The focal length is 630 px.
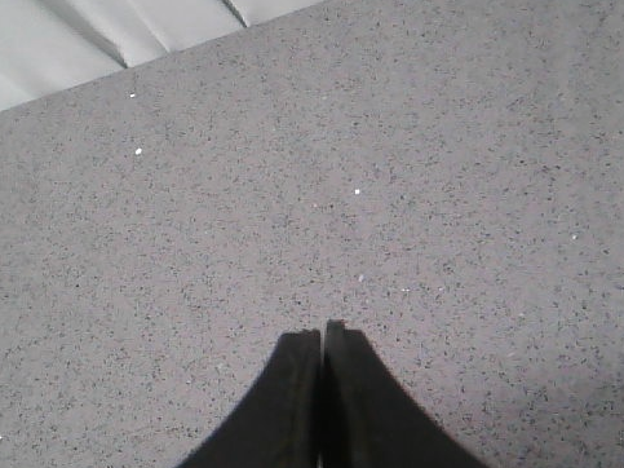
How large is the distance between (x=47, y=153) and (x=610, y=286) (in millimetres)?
539

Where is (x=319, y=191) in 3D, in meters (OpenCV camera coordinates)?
(0.006, -0.034, 0.504)

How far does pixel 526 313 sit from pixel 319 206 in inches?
7.01

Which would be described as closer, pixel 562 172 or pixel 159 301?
pixel 562 172

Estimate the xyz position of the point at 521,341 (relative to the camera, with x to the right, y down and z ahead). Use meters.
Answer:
(0.129, 0.066, 0.389)

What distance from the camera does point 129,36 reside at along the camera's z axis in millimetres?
642

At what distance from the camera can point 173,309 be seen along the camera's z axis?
50.2 centimetres

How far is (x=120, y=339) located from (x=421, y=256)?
0.247 m

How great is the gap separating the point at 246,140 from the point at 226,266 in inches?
4.88

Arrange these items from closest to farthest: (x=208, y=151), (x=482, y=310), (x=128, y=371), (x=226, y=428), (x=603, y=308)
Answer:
(x=226, y=428), (x=603, y=308), (x=482, y=310), (x=128, y=371), (x=208, y=151)

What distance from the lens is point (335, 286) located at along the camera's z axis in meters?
0.458

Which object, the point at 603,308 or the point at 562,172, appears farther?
the point at 562,172

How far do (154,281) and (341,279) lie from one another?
0.164 meters

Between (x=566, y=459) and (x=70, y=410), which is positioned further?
(x=70, y=410)

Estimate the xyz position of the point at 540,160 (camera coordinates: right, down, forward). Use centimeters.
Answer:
(16.1, -5.1, 44.3)

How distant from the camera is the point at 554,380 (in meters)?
0.372

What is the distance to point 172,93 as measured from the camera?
0.627m

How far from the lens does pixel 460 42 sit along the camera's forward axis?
0.522m

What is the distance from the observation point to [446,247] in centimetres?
43.9

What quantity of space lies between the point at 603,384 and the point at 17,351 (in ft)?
1.483

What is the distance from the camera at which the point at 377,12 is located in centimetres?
57.5

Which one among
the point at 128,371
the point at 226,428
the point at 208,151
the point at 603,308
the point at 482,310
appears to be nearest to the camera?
the point at 226,428

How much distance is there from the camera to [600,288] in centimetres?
38.7
